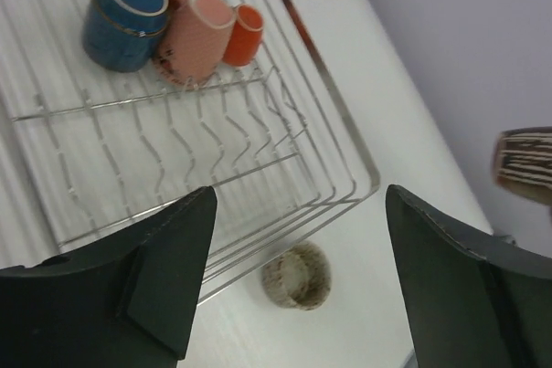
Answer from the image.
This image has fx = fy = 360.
Judging by the camera image, is 'the gripper is not to the right of the pink cup' true or false?
(1) false (2) true
Answer: (1) false
Starting at the middle of the photo, does the path to the dark blue mug head towards or away from the left border?
(1) towards (2) away from
Answer: (1) towards
